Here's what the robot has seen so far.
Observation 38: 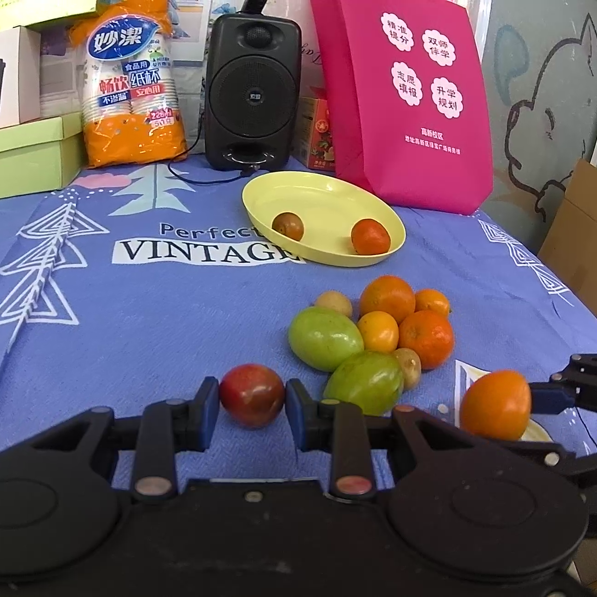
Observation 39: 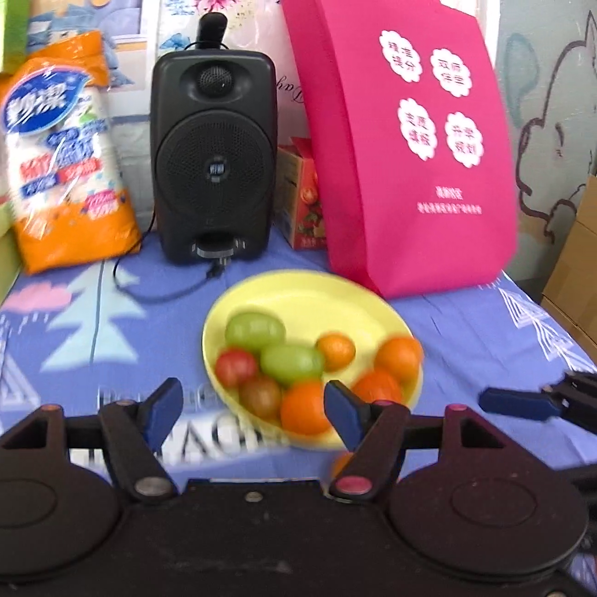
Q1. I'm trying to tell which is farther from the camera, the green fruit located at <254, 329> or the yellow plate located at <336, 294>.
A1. The yellow plate.

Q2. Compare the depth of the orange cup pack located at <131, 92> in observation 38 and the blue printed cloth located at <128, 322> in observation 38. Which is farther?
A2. The orange cup pack.

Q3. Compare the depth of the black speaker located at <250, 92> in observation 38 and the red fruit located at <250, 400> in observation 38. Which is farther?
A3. The black speaker.

